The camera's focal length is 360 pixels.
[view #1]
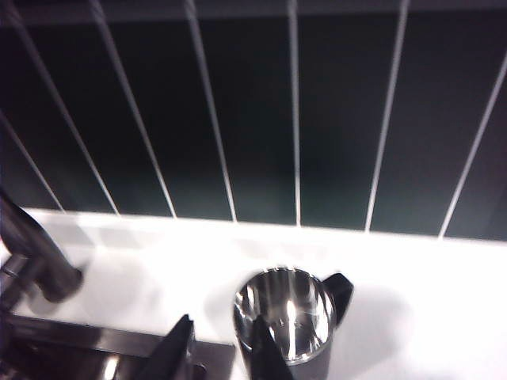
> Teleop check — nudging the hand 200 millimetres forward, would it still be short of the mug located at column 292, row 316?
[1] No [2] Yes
[1] No
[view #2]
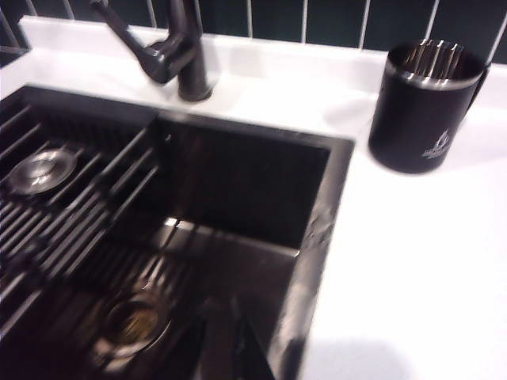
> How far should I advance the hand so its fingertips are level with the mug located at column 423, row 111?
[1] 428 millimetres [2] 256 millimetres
[2] 256 millimetres
